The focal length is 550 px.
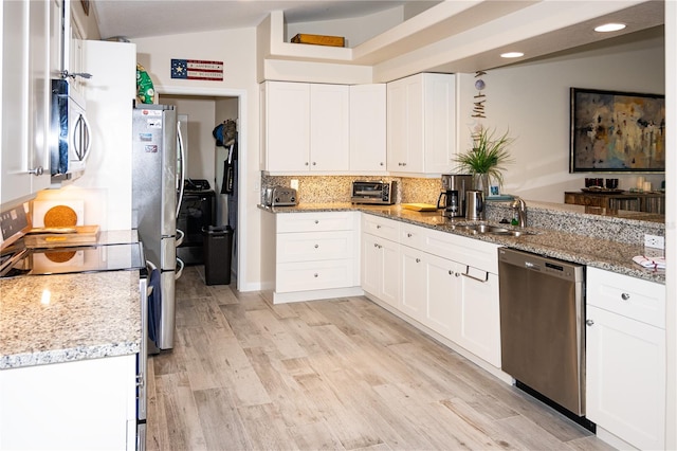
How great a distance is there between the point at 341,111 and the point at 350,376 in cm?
298

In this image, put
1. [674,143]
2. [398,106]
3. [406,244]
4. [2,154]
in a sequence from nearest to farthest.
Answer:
[2,154] → [674,143] → [406,244] → [398,106]

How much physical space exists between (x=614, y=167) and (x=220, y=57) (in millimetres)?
4363

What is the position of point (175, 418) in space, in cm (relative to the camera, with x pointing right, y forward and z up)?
(-86, 290, -101)

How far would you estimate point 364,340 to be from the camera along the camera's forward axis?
4180 millimetres

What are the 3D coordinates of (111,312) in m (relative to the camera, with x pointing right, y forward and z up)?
(-0.69, 1.68, -0.26)

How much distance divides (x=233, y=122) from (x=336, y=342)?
3464mm

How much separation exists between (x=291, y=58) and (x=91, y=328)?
424 centimetres

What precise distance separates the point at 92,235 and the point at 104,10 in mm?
1936

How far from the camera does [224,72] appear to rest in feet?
18.3

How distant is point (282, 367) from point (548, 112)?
3637mm

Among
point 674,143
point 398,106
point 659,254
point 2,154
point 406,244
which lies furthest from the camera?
point 398,106

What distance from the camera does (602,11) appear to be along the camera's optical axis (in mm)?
2896

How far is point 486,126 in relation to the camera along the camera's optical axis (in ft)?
16.5

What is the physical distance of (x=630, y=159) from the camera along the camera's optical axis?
6246mm

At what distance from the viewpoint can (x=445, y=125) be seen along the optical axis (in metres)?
4.92

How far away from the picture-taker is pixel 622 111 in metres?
6.07

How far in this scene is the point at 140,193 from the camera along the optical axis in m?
3.77

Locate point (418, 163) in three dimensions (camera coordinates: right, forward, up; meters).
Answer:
(0.73, 5.06, 0.57)

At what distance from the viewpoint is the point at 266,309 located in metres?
5.08

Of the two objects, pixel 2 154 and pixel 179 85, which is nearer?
pixel 2 154

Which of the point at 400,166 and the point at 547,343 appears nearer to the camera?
the point at 547,343

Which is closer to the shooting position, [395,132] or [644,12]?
[644,12]
